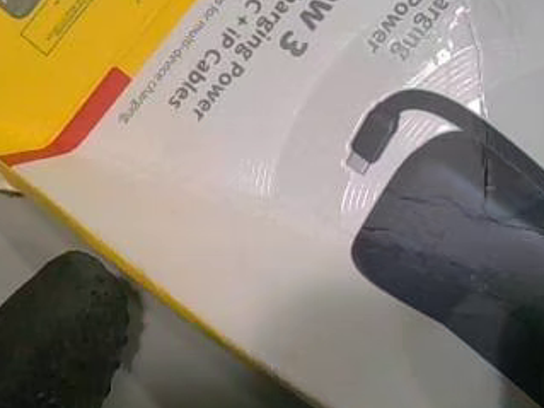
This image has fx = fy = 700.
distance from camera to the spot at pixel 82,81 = 116 millimeters.
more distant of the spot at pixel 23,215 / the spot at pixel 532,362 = The spot at pixel 23,215.
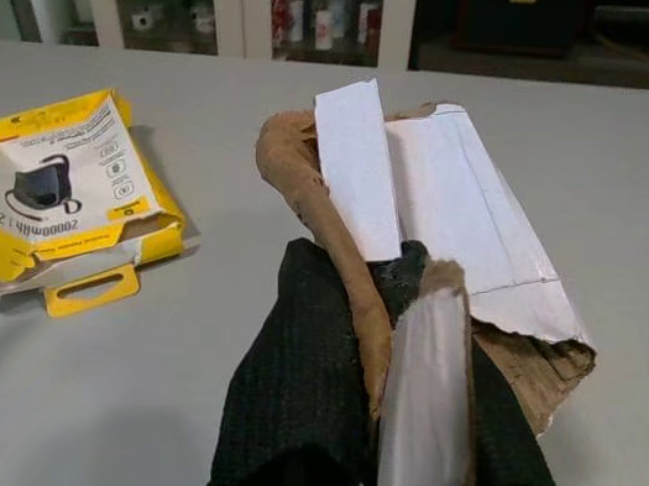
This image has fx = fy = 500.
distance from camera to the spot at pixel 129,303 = 252 millimeters.
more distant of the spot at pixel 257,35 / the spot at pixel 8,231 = The spot at pixel 257,35.
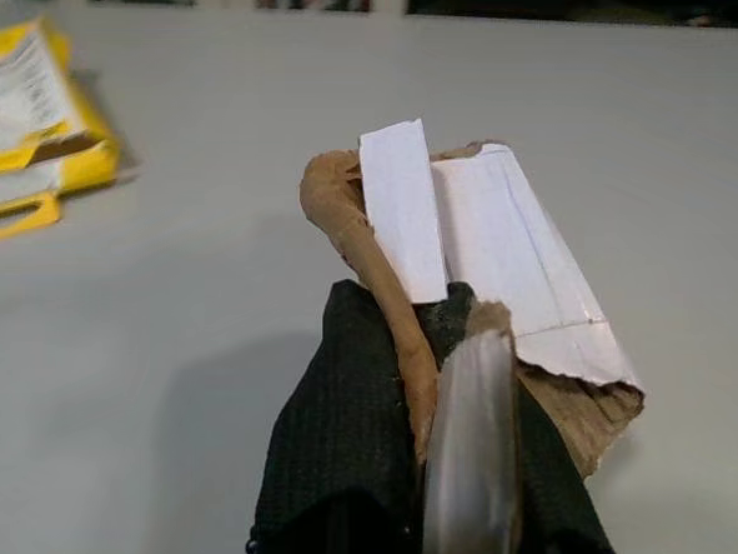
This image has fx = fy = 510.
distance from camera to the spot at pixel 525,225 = 128 millimeters.
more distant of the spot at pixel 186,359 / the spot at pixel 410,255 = The spot at pixel 186,359.
